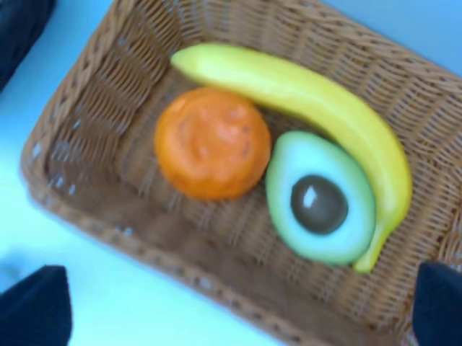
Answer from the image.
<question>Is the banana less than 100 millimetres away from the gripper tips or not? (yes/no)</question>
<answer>no</answer>
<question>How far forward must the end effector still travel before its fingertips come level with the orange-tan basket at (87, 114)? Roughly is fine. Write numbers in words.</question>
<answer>one hundred sixty-six millimetres</answer>
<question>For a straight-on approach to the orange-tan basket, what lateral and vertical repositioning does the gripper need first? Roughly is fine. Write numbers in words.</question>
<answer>ninety-three millimetres left, then five millimetres up</answer>
